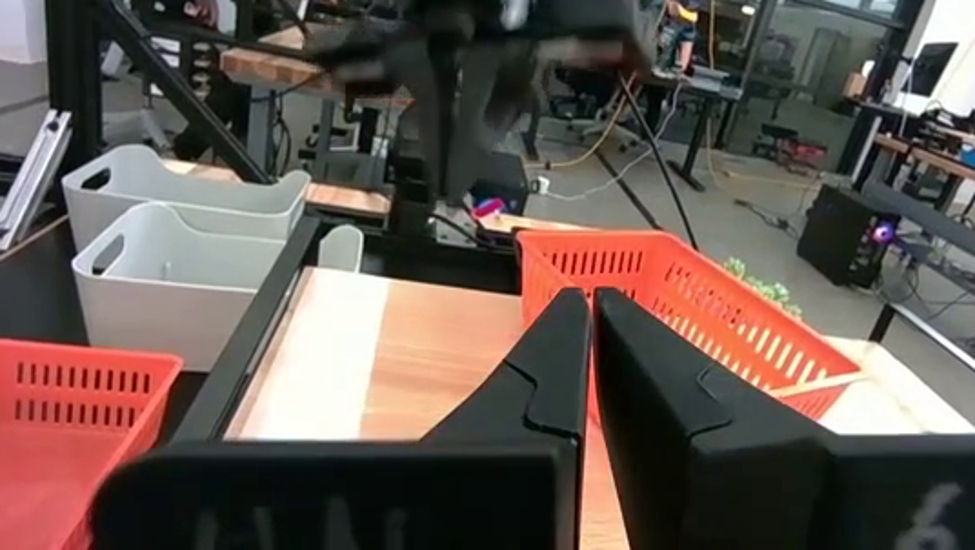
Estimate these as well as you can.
The orange basket at <66, 403>: lateral and vertical shift needed to align the TCP?
A. 31.4cm to the right and 18.3cm up
B. 31.4cm to the left and 18.3cm up
C. 31.4cm to the left and 18.3cm down
D. 31.4cm to the right and 18.3cm down
Answer: C.
Along the gripper's forward direction, how far do the fingertips have left to the orange basket at <66, 403>?
A. 11.9cm
B. 21.2cm
C. 66.6cm
D. 37.6cm
Answer: B.
